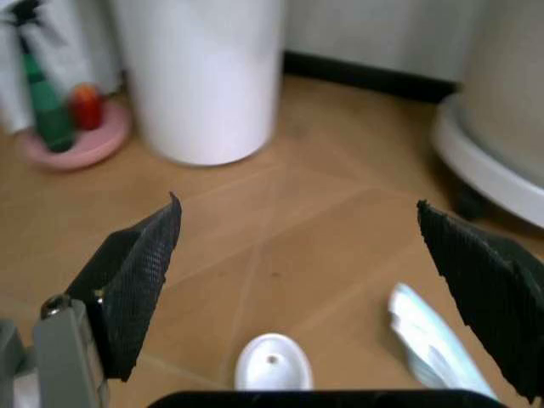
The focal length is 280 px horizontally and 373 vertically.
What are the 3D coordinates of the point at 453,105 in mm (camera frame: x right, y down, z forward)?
(443, -180, 656)

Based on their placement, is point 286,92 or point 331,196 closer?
point 331,196

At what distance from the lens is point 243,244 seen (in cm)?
52.1

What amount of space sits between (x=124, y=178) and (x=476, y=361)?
0.70 meters

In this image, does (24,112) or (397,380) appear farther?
(24,112)

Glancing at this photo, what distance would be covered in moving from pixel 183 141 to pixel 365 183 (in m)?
0.42

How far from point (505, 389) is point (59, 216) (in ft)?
2.55

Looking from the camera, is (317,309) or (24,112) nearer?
(317,309)

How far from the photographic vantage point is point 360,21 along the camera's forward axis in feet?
2.92

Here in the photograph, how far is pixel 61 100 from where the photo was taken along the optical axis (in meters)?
0.62

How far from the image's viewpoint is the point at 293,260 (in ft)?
1.67

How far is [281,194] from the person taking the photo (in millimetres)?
610

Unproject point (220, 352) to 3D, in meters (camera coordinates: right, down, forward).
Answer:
(-0.070, 0.160, 0.402)

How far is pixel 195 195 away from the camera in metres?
0.59

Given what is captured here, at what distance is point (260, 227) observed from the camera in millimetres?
549

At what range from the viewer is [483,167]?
0.55 metres

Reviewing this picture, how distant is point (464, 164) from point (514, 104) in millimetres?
116

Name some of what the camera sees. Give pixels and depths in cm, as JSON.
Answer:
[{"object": "folded paper", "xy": [434, 344], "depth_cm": 38.3}, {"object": "disc", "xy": [272, 363], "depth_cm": 37.0}]
